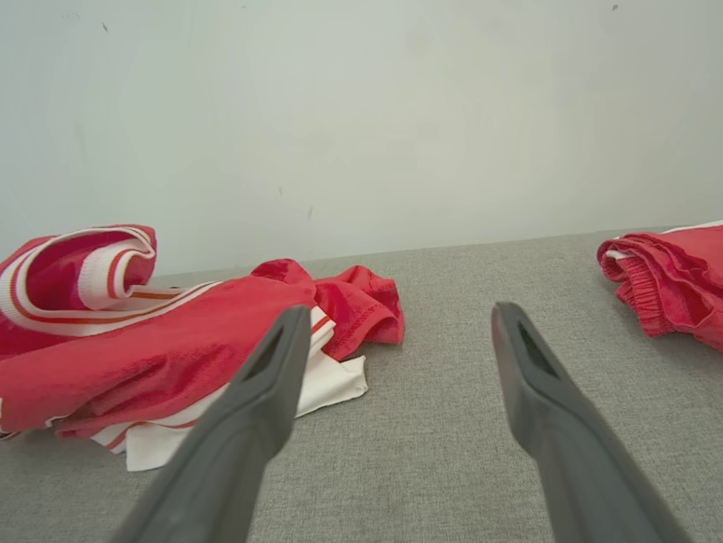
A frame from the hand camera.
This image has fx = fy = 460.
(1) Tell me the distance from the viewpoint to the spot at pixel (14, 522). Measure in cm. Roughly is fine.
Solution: 23
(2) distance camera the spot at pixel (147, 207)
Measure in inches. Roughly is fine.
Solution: 26
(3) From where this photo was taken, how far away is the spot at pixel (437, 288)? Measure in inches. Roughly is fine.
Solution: 14
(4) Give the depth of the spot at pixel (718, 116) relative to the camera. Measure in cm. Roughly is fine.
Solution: 50
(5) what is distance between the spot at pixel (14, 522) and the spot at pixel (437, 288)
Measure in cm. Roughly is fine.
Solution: 29
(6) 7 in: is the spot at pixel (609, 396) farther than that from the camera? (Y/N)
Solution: Y
